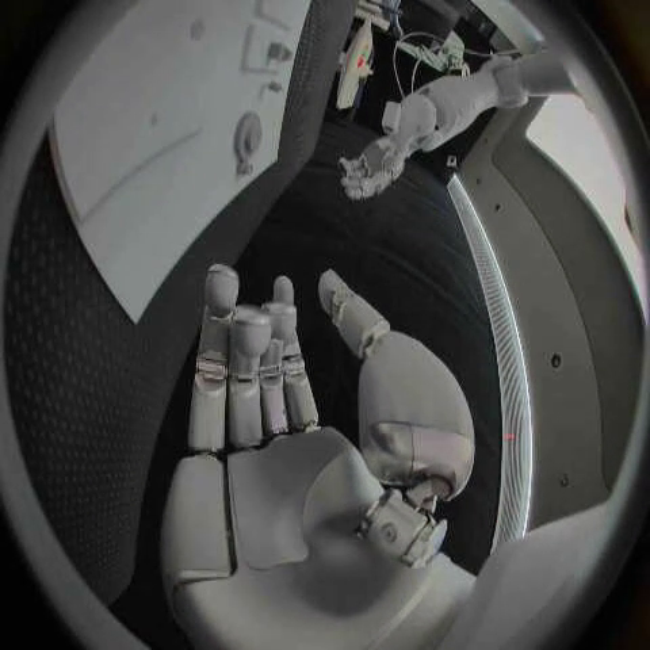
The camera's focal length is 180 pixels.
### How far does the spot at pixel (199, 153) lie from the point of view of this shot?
The spot at pixel (199, 153) sits about 0.137 m away.

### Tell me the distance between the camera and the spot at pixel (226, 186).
0.218 m or so.

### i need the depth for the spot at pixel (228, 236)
About 0.291 m.

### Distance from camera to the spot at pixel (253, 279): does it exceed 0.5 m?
no

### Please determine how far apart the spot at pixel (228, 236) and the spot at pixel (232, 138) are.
roughly 0.143 m

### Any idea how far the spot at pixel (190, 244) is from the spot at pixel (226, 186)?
It's about 0.090 m.

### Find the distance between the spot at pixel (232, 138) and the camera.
0.178 m, roughly.

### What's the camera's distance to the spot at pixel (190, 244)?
Roughly 0.194 m from the viewpoint.

